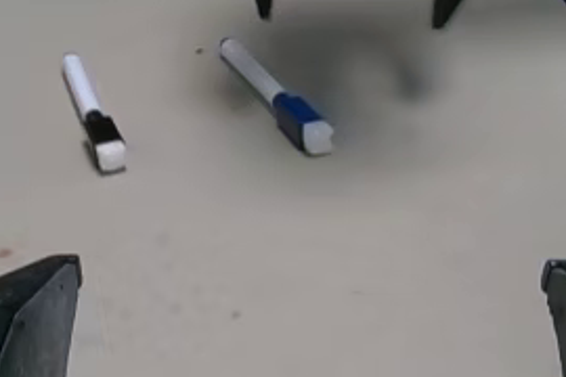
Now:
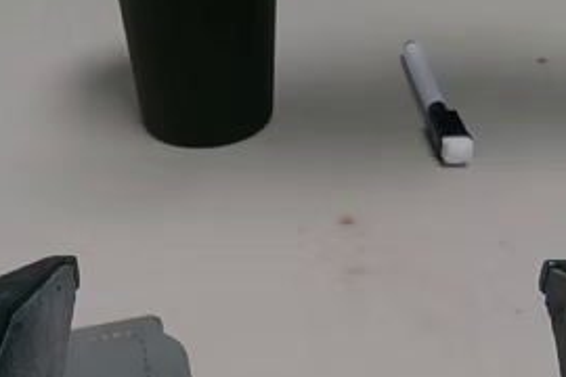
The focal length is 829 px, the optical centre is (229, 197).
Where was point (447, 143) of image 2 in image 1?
[101, 151]
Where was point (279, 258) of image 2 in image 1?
out of view
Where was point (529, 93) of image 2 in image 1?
[187, 86]
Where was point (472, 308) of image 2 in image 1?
[131, 316]
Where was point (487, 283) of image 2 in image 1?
[145, 286]
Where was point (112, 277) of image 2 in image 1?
out of view
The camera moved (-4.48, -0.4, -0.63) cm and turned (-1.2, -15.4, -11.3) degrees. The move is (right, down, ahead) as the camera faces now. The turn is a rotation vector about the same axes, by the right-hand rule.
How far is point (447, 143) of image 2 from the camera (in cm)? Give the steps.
Match in image 1: (101, 151)
Lens distortion: small
Corrected for the turn = (101, 151) rotated by (1.2, 15.4, 11.3) degrees = (337, 132)
Parallax in x = 337 - 447 = -110 px
Pixels from centre = 337 - 229 = 108 px
Depth = (focal length * move right - pixels from centre * move ahead) / parallax = (829 * (-4.48) - 108 * (-0.63)) / (-110) = (-3713.92 - (-68.04)) / (-110) = -3645.88 / (-110) = 33.1 cm
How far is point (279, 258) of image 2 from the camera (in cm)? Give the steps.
Match in image 1: out of view, so can't triangulate
Depth by eye: about 29.1 cm
